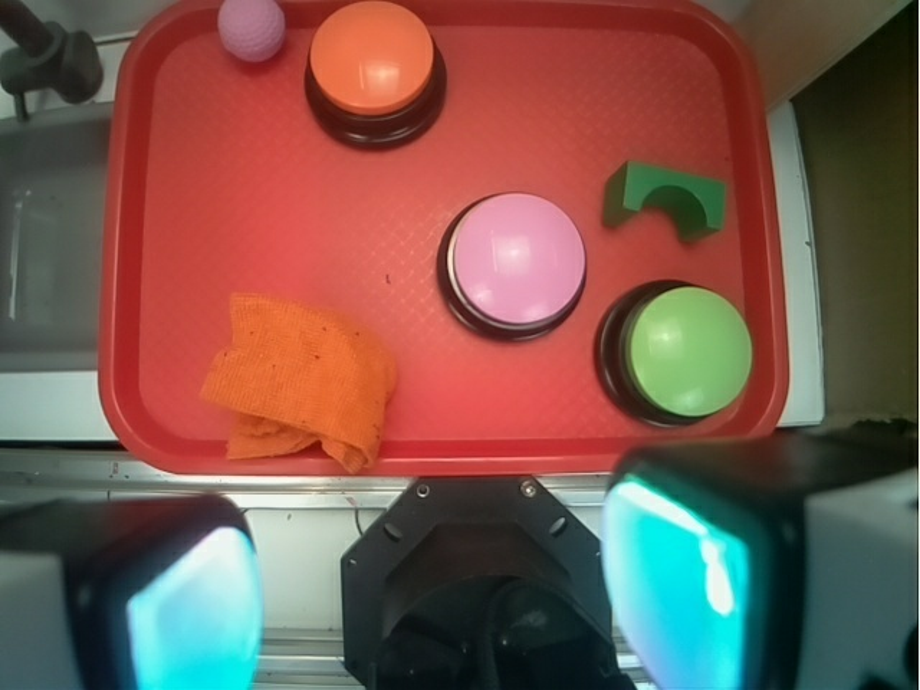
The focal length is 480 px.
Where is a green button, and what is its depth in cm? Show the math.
Location: (687, 351)
Edges: (690, 286), (690, 416)
Size in pixels = 416 - 286 = 130 px
Physical size ≈ 7.1 cm
Distance from the camera = focal length × physical size / size in pixels = 480 × 7.1 / 130 = 26.2 cm
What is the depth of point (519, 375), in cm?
28.6
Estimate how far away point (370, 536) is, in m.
0.264
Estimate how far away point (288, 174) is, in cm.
28.4
